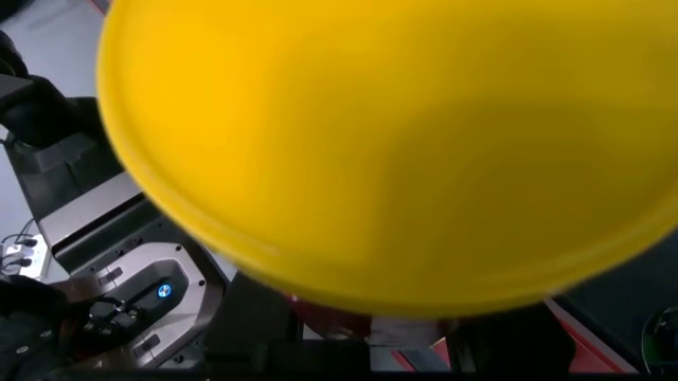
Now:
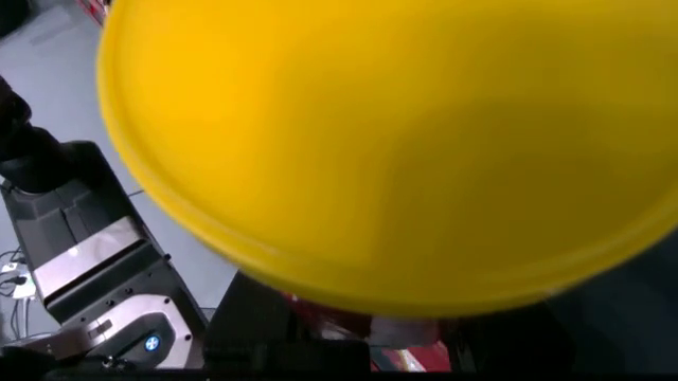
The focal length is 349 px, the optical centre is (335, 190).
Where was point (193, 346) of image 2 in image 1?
[207, 293]
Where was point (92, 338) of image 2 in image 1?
[103, 284]
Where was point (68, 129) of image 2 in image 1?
hidden
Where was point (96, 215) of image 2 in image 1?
[101, 167]
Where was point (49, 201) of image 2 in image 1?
[53, 153]
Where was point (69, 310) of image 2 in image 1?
[77, 260]
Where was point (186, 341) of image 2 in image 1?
[200, 286]
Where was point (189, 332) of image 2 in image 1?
[202, 278]
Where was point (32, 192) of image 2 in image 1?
[35, 145]
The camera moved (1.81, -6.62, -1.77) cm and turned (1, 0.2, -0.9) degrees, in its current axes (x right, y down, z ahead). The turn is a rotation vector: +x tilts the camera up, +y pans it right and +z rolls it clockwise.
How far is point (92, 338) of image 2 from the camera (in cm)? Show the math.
Match in image 1: (103, 284)
Lens distortion: small
With the camera's turn undone = (103, 284) rotated by (-1, -0.2, 0.9) degrees = (99, 287)
Shift in y = 287 - 338 = -51 px
Pixels from centre = 287 - 190 = 97 px
Depth = (focal length * move down - pixels from centre * move ahead) / shift = (349 * (-6.62) - 97 * (-1.77)) / (-51) = (-2310.38 - (-171.69)) / (-51) = -2138.69 / (-51) = 41.9 cm
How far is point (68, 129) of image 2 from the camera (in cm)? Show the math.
Match in image 1: hidden, so can't triangulate
Estimated depth: about 168.2 cm
